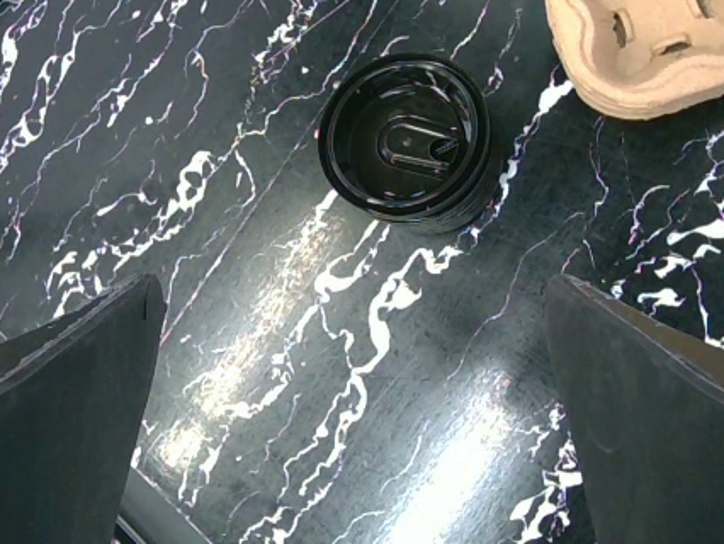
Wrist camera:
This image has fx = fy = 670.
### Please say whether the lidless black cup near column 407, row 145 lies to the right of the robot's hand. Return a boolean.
True

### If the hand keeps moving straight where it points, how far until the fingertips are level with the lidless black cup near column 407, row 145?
0.172 m

